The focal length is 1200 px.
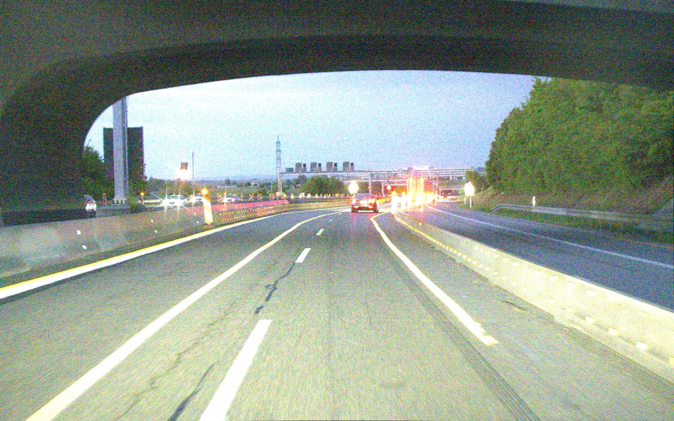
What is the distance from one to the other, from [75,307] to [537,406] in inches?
320

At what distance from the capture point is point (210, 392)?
8985 mm

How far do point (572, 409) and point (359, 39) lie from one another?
2880 cm

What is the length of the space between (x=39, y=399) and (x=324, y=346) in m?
3.64

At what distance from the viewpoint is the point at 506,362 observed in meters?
10.6

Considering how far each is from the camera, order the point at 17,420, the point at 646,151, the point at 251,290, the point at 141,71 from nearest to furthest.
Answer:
the point at 17,420, the point at 251,290, the point at 141,71, the point at 646,151

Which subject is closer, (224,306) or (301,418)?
(301,418)

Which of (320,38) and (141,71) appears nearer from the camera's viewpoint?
(320,38)

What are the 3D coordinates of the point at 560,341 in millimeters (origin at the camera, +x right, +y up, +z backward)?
(2253, -1347, -12032)

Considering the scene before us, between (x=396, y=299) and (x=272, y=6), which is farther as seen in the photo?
(x=272, y=6)

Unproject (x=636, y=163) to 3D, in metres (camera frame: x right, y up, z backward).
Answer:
(16.68, 2.36, -66.54)

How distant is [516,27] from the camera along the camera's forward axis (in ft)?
124

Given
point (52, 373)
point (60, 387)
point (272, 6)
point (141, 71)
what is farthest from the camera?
point (141, 71)

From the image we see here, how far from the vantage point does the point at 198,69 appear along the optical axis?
4040cm

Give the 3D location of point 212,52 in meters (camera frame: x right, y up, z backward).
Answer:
(-4.15, 5.17, -40.67)

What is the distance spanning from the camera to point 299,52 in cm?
4219

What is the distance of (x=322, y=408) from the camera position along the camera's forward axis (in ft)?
27.6

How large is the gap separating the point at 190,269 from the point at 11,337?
32.7 feet

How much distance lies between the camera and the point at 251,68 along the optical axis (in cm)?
4131

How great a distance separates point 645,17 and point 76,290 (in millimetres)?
26401

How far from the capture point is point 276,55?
41727 millimetres

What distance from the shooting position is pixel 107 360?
1054cm

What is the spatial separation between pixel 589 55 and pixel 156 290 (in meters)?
33.5
